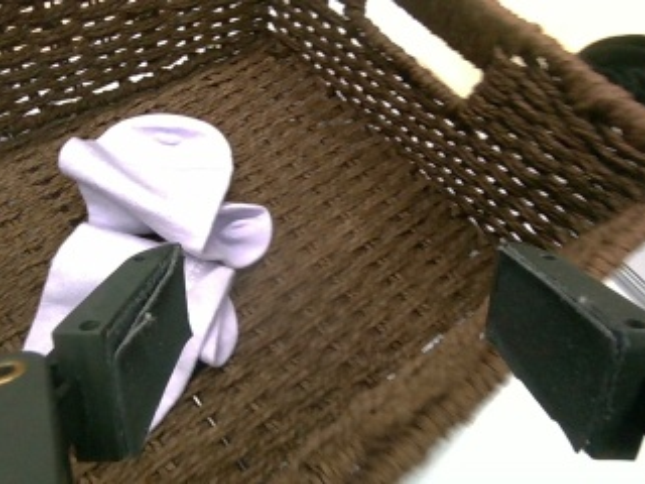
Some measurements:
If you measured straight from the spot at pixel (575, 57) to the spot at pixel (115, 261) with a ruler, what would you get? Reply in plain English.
22.0 centimetres or so.
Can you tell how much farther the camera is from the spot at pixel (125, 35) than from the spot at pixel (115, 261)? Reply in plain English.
Just about 5.0 centimetres.
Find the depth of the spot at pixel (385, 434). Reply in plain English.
The depth is 11.6 centimetres.
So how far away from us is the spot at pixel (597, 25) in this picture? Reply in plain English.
39.1 centimetres.
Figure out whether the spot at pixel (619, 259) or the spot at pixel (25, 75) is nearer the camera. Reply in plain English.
I'd say the spot at pixel (619, 259).
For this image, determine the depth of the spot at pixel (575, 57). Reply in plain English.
Around 18.1 centimetres.
